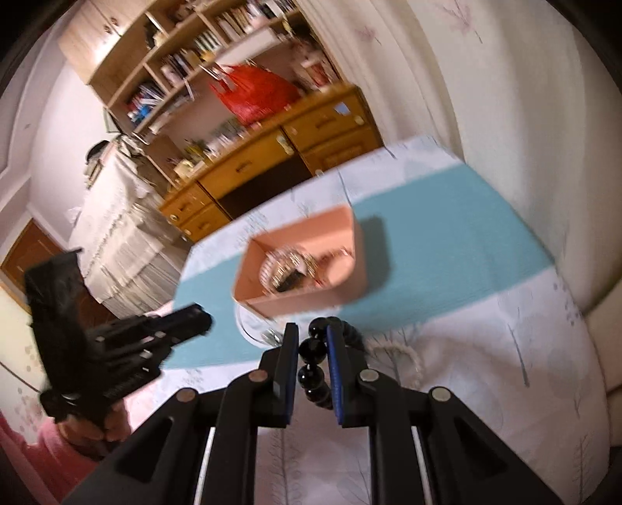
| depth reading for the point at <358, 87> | 721 mm |
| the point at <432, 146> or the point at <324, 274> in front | the point at <324, 274> |
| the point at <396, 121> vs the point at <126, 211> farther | the point at <126, 211> |
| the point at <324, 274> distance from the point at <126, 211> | 1430 mm |
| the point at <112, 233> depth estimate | 1185 mm |
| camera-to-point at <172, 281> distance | 1414 mm |
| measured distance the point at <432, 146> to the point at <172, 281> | 1607 mm |
